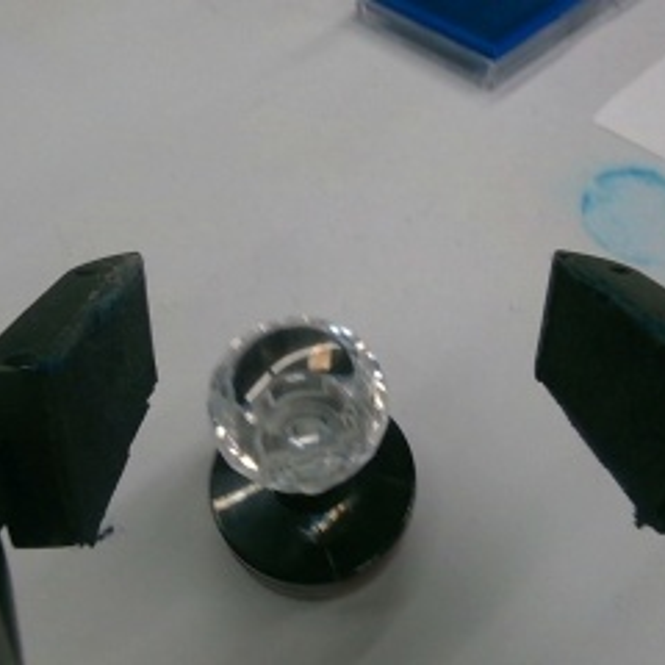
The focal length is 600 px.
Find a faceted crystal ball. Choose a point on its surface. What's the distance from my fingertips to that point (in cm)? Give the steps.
Where the fingertips would meet: pixel (343, 307), depth ≈ 10.8 cm
Faceted crystal ball: pixel (297, 383), depth ≈ 12.8 cm
Ahead = object depth - fingertip depth = 12.8 - 10.8 = 2.0 cm
Right of the fingertips ≈ -0.9 cm
Down from the fingertips ≈ 1.5 cm
Straight-line distance = √(ahead² + right² + down²) = √(2.0² + (-0.9)² + 1.5²) = 2.7 cm
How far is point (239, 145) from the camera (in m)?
0.261
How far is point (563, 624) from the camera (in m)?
0.151
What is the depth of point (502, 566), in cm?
16.0
